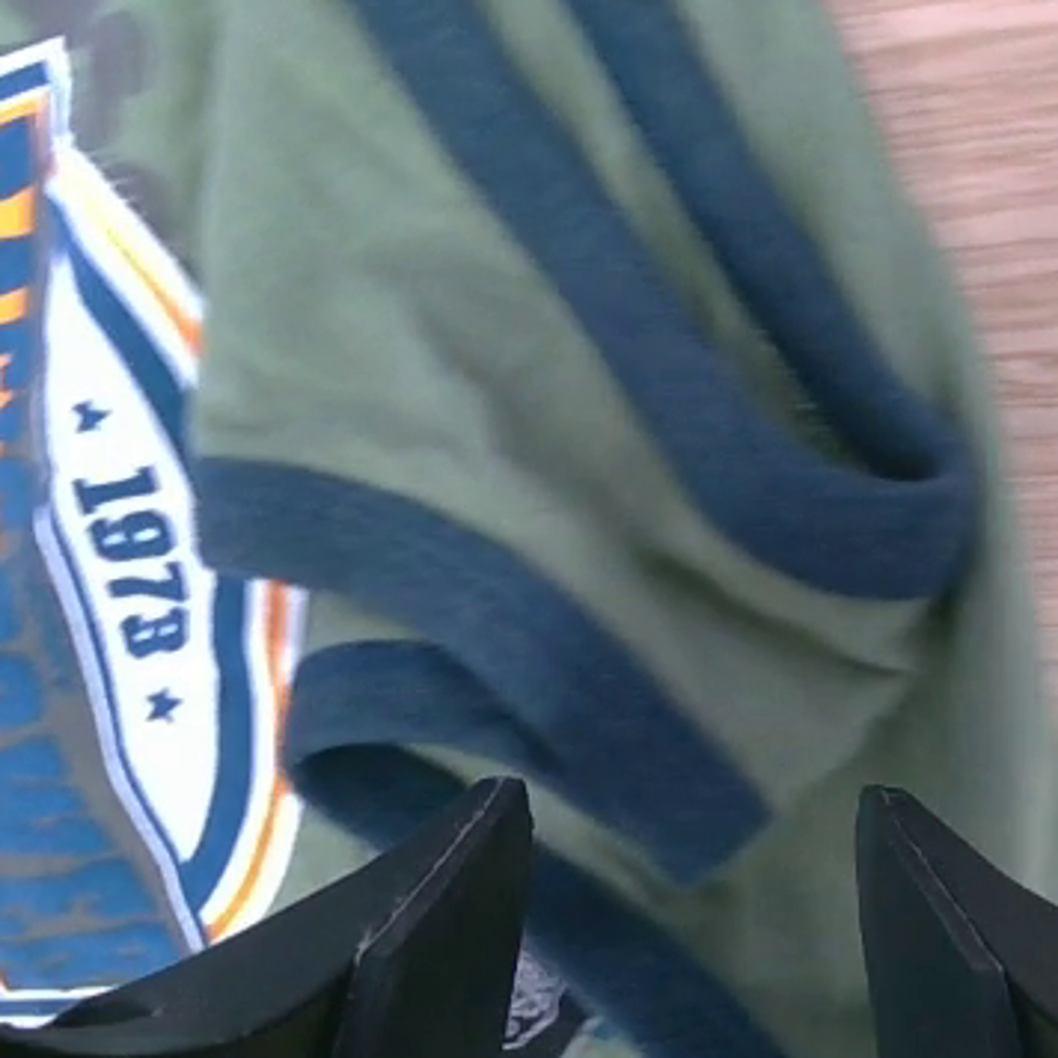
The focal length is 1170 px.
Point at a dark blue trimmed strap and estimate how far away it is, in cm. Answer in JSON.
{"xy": [884, 533], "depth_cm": 16.9}
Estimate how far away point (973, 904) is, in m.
0.099
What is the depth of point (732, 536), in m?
0.174
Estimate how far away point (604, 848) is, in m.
0.184
